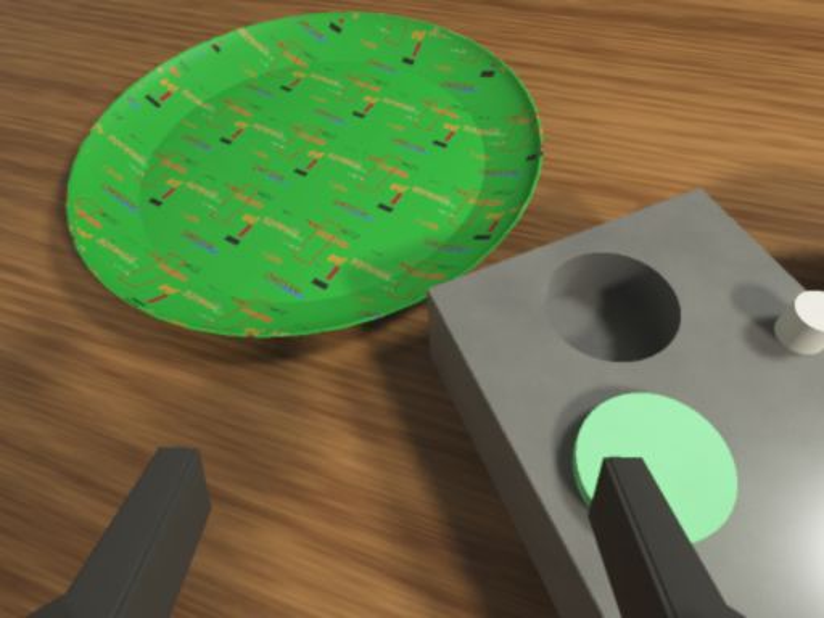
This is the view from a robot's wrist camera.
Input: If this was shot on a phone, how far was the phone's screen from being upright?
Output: Approx. 56 degrees.
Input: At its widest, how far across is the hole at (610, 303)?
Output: Approx. 4.9 centimetres.
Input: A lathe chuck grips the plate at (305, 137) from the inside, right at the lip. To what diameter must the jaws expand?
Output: Approx. 26.2 centimetres.
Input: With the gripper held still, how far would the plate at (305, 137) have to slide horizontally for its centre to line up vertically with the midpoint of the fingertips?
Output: Approx. 23.3 centimetres.
